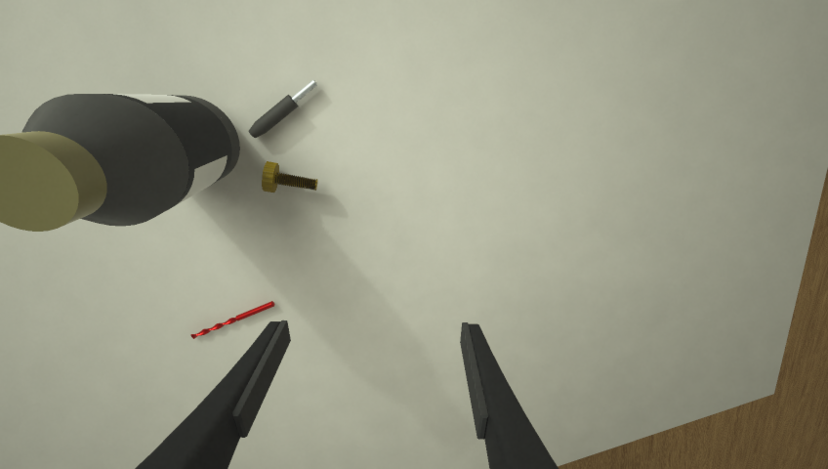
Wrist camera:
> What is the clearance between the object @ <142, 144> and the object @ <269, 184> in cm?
Approx. 1.9 centimeters
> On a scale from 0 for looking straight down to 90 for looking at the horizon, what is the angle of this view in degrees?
Approx. 23°
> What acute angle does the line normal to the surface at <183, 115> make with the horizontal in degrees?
Approx. 0°
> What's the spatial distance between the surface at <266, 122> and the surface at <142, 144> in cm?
Approx. 8.4 centimeters
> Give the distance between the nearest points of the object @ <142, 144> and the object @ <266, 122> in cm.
Approx. 0.9 centimeters
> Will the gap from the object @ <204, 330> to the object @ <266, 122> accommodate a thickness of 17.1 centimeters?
Nope
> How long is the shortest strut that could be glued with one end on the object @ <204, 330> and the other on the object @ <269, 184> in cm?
Approx. 8.9 centimeters
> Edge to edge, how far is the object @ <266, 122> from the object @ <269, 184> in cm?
Approx. 1.5 centimeters
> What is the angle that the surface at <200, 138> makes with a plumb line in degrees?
Approx. 0°
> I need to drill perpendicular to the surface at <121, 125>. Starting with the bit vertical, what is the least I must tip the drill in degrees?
Approx. 60°
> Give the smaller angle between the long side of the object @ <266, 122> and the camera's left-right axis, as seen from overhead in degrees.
Approx. 36°
